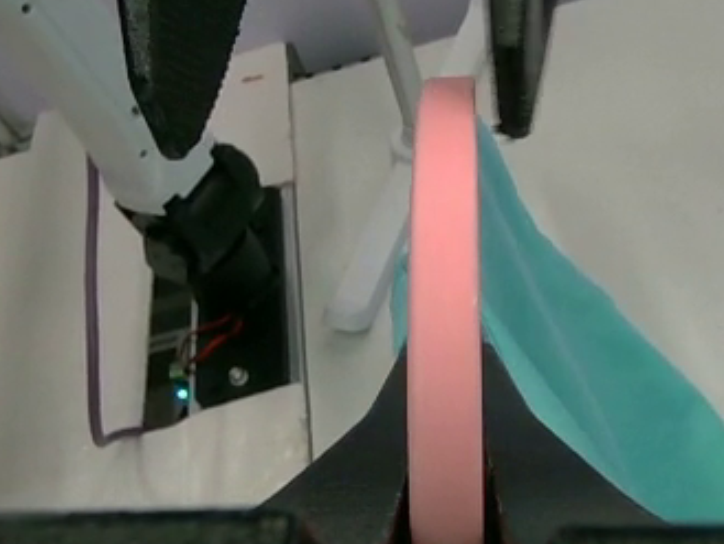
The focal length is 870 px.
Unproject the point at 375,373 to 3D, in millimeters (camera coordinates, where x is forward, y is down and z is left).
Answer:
(626, 72, -11)

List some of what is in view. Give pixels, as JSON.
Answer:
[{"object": "hanger", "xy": [445, 329]}]

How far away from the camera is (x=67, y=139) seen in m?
0.892

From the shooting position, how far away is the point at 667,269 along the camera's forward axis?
1.976 ft

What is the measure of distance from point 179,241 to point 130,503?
186mm

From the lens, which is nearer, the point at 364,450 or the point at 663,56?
the point at 364,450

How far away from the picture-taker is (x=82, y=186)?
842mm

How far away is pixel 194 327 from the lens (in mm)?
695

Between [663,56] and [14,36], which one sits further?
[663,56]

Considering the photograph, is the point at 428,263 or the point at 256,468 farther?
the point at 256,468

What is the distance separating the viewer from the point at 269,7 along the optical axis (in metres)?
0.851

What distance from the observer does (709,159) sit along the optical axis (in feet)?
2.122

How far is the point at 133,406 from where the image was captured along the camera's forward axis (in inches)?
26.52

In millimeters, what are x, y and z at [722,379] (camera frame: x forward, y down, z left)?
(542, 70, -234)

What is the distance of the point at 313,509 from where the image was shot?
0.273ft

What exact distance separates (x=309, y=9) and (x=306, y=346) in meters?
0.370

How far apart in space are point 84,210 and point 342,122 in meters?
0.248

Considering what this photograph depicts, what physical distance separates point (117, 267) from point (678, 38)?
0.528m
